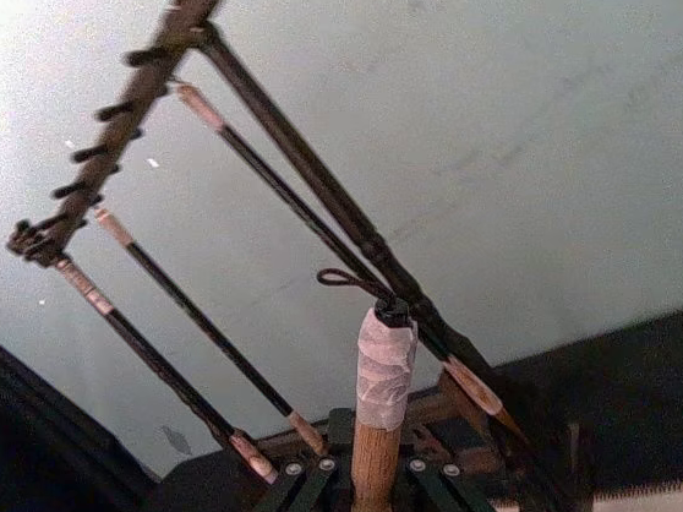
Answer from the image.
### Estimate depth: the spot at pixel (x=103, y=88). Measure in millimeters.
Approx. 469 mm

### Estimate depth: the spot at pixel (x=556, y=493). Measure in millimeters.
Approx. 256 mm

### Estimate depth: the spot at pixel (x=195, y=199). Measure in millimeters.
Approx. 503 mm

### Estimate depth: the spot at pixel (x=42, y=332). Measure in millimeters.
Approx. 842 mm

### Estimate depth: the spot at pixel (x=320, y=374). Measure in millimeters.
Approx. 583 mm

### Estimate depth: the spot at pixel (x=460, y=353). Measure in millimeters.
Approx. 240 mm

